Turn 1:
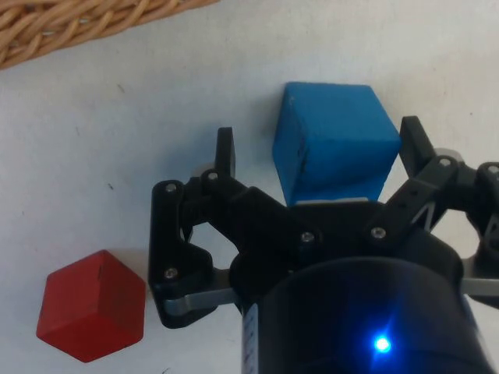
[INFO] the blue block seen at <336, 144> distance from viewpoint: 0.220 m
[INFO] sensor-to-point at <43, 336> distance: 0.304 m
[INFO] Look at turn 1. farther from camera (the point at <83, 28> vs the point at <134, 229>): the point at <134, 229>
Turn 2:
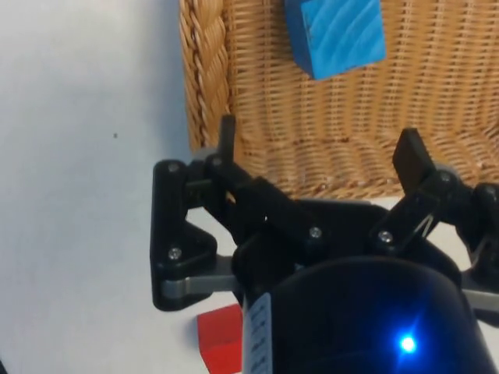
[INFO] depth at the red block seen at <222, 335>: 0.483 m
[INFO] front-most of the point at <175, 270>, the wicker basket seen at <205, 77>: the point at <175, 270>
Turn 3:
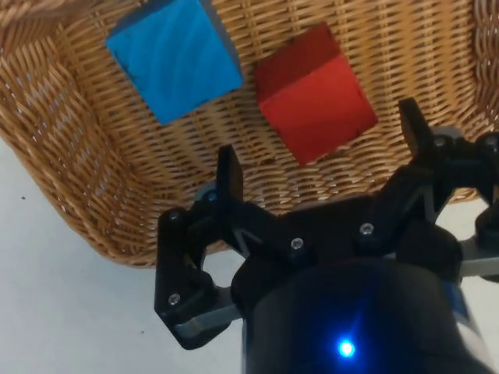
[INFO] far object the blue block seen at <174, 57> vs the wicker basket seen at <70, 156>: the wicker basket
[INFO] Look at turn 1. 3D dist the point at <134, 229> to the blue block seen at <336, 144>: 0.160 m
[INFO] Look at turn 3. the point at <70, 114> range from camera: 0.286 m
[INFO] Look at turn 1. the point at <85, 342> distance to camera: 0.314 m
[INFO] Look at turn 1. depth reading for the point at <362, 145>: 0.222 m
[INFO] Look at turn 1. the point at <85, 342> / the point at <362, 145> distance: 0.221 m
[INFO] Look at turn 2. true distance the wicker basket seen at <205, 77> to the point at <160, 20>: 0.068 m
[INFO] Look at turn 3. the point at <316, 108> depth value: 0.251 m
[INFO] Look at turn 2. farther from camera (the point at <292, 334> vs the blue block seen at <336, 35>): the blue block seen at <336, 35>
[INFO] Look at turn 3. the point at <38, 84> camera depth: 0.266 m
